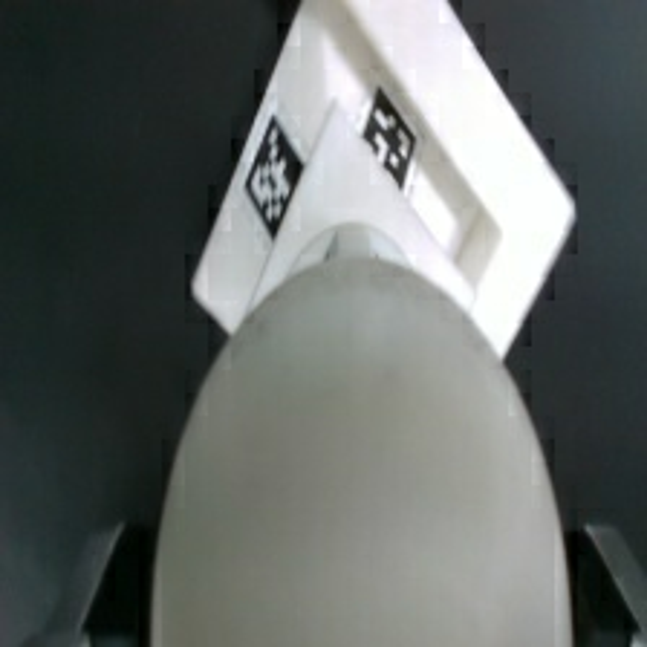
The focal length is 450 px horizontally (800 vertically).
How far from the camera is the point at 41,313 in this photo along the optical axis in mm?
194

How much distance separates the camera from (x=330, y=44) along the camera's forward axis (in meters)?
0.175

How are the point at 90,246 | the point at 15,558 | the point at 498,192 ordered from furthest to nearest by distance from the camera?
the point at 15,558
the point at 90,246
the point at 498,192

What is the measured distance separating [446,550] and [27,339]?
0.196 metres

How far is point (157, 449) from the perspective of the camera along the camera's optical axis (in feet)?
0.689

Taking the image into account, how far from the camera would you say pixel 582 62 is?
194 millimetres

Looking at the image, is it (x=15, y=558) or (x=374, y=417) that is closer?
(x=374, y=417)

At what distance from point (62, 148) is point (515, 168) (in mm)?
177

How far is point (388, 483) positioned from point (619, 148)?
0.627 ft

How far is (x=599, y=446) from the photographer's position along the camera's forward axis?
0.755 feet

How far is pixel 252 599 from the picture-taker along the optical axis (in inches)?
2.52

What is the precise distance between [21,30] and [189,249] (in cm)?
7.6

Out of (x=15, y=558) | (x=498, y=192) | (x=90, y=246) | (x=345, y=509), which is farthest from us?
(x=15, y=558)

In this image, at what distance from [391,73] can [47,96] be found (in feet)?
0.439

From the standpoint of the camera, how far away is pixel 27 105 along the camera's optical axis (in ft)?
0.589

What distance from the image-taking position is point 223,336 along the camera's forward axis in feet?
0.667

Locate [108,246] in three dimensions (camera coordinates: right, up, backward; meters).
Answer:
(-0.092, 0.017, -0.192)

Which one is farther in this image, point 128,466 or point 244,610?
point 128,466

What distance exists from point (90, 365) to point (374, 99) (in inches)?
5.41

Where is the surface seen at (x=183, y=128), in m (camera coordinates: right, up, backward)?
(-0.059, 0.043, -0.186)

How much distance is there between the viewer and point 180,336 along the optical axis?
0.201m

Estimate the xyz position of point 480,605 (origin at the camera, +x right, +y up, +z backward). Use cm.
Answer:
(2.2, -2.3, -6.6)

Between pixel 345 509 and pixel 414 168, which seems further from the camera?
pixel 414 168
